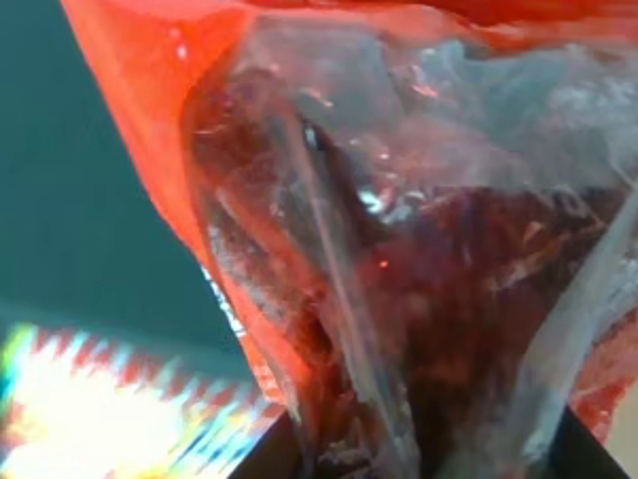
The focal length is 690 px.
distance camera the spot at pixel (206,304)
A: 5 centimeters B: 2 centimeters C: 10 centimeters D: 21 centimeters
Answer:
D
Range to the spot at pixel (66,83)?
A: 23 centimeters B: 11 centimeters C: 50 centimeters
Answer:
A
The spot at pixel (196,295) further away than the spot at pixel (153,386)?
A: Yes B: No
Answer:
B
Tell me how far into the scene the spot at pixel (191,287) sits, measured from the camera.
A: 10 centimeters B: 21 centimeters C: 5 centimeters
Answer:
B
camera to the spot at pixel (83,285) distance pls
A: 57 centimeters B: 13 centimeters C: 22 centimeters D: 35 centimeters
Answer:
C
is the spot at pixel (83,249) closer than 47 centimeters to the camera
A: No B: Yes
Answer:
B
